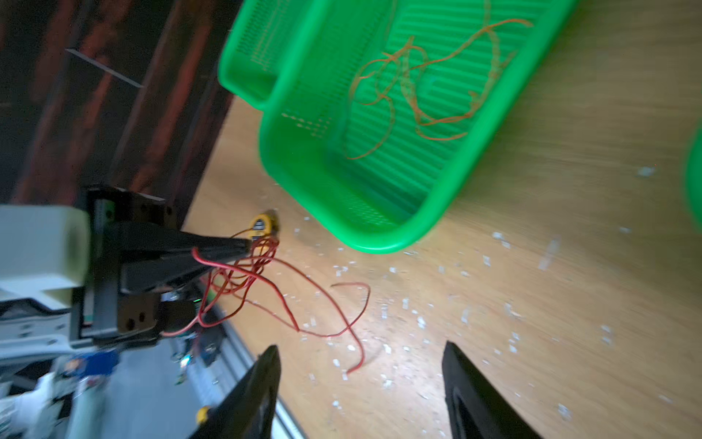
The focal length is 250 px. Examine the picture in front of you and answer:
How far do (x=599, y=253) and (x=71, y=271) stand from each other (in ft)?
1.204

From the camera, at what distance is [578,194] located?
210mm

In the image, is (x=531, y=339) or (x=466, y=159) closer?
(x=466, y=159)

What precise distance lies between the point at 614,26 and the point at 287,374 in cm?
50.9

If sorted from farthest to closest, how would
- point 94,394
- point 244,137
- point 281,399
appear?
point 94,394
point 244,137
point 281,399

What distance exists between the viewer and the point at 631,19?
215 mm

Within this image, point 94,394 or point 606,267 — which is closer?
point 606,267

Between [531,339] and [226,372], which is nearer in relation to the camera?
[531,339]

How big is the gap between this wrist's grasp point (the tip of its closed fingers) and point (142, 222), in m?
0.170

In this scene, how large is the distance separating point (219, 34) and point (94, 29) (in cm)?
24.5

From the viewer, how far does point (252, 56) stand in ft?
1.622

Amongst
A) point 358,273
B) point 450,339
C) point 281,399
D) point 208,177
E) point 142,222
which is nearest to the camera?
point 142,222

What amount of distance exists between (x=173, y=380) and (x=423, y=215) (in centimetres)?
62.4

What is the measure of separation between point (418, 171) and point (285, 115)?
0.188 metres

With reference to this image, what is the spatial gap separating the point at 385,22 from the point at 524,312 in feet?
1.222

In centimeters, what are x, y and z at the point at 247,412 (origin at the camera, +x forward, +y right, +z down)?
(7.1, -3.2, 5.3)

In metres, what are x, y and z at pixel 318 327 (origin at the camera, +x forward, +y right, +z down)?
(0.335, -0.050, 0.141)

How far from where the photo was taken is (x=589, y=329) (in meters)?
0.189

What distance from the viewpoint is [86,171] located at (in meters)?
0.545

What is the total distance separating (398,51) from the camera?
340mm

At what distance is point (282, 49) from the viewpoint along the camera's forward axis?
515 mm

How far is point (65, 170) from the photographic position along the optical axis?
1.716 ft

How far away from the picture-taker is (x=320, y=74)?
33.0 centimetres

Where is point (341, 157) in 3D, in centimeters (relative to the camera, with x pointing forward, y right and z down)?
(36.2, -2.0, -8.2)

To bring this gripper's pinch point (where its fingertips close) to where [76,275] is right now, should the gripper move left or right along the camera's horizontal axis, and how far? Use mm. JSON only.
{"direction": "left", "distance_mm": 169}

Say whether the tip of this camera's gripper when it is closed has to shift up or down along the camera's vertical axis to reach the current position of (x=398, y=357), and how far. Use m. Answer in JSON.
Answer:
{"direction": "down", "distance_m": 0.091}

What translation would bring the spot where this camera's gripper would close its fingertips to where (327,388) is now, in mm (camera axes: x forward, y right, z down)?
(210, -35, 148)
